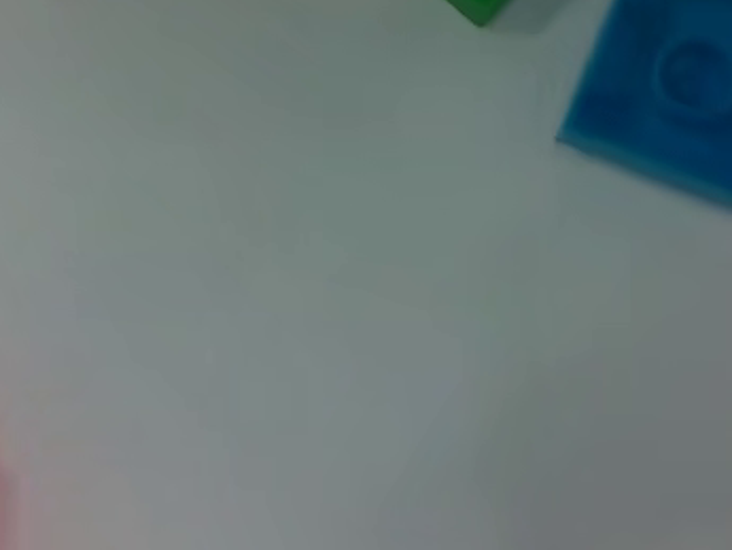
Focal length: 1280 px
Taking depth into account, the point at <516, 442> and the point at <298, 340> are 3.7 cm apart.
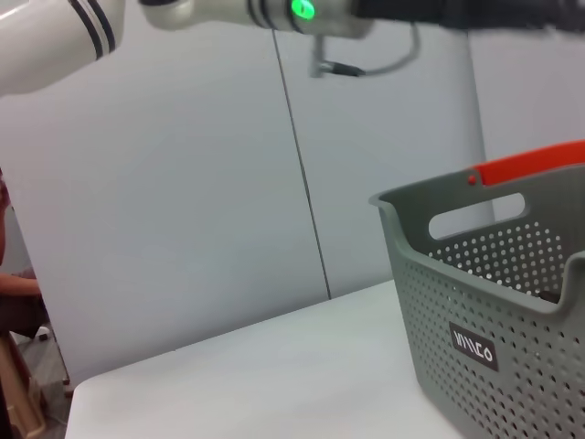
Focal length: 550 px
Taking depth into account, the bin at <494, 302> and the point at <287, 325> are 46.1 cm apart.
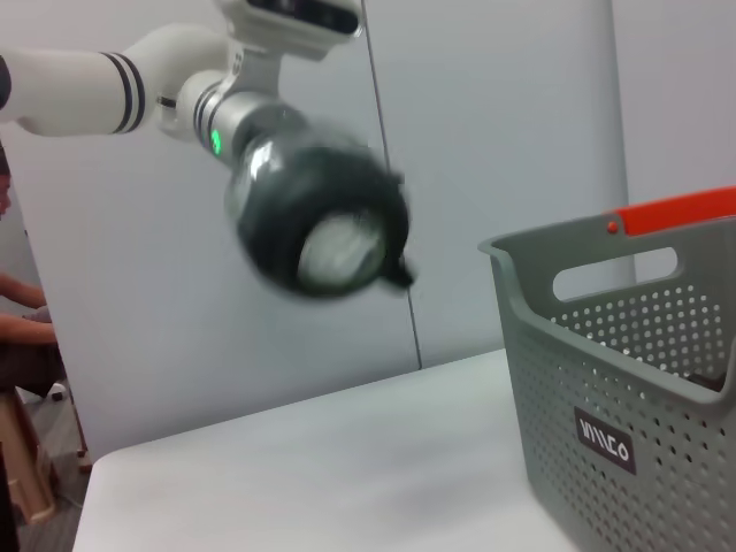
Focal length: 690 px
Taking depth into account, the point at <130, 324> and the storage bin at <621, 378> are 57.2 cm apart.
